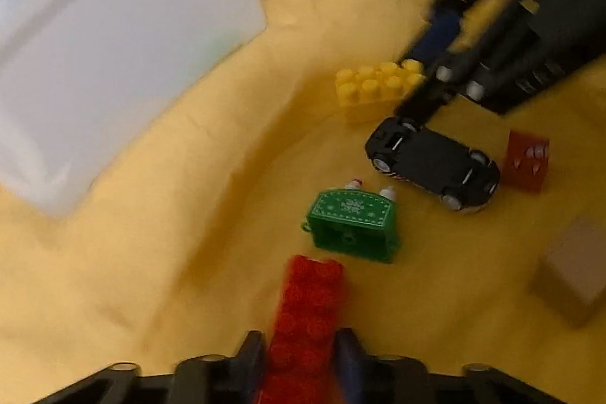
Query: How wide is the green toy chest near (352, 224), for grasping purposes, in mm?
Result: Roughly 37 mm.
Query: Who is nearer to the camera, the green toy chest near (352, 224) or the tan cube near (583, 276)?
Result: It looks like the tan cube is nearer.
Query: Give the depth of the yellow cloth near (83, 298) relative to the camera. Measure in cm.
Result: Estimated at 20 cm.
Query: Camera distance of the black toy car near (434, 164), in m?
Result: It's 0.17 m away.
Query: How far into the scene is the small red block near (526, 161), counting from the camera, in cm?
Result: About 15 cm.
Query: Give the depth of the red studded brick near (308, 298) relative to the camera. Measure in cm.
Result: Depth: 15 cm.
